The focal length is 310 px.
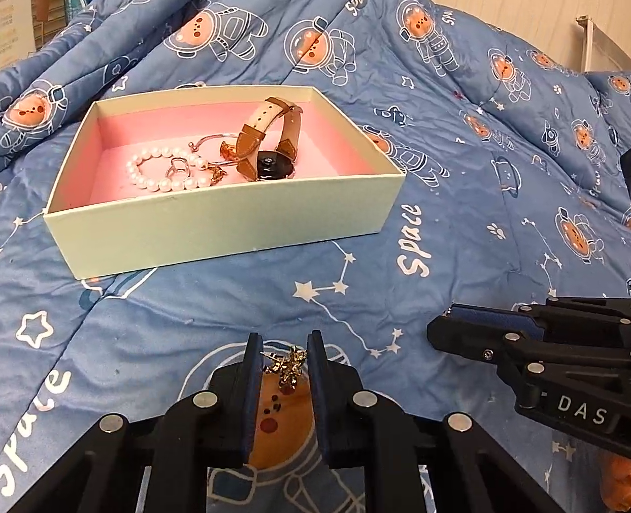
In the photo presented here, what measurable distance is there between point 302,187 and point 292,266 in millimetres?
47

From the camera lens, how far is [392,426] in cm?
6.9

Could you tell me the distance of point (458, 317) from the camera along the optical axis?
156 mm

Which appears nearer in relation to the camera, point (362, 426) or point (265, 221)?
point (362, 426)

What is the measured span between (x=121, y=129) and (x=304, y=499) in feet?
0.939

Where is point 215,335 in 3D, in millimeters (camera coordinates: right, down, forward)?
(-46, 37, 137)

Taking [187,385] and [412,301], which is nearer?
[187,385]

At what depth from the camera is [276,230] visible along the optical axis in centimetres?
17.1

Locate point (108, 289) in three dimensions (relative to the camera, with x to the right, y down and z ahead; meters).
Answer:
(-0.109, 0.018, 0.138)

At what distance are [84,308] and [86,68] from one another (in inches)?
9.89

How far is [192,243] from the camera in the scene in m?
0.152

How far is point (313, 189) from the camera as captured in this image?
0.520 ft

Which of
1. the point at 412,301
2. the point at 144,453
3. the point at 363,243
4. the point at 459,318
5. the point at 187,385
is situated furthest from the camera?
the point at 363,243

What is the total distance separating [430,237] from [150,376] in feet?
0.658

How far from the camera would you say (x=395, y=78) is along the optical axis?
0.395 meters

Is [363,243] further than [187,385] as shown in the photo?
Yes

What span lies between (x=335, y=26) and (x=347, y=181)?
30.3cm

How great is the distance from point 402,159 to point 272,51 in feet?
0.658

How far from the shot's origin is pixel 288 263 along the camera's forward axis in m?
0.176

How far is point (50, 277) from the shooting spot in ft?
0.418

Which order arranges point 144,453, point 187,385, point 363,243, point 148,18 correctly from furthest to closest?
point 148,18 > point 363,243 > point 187,385 > point 144,453

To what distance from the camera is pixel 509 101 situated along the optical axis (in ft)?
1.389

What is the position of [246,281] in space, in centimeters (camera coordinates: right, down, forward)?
(-3.6, 1.3, 16.2)
